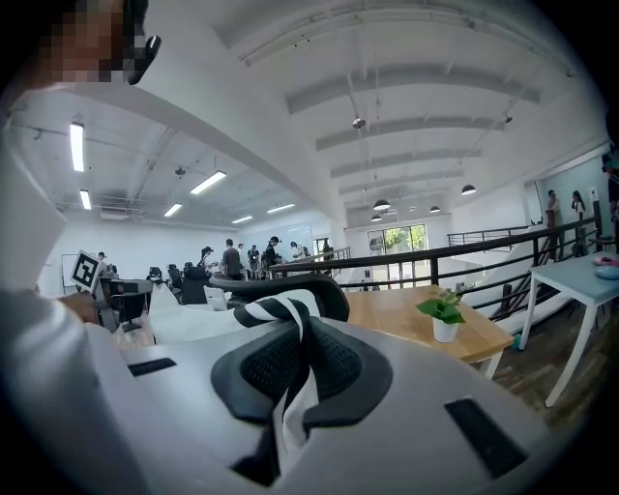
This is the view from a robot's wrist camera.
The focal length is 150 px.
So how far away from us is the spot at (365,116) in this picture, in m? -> 2.44 meters
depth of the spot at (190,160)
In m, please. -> 2.77 meters
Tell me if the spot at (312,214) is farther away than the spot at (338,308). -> Yep
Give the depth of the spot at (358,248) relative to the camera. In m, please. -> 6.43 meters
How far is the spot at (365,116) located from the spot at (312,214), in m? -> 3.94 meters
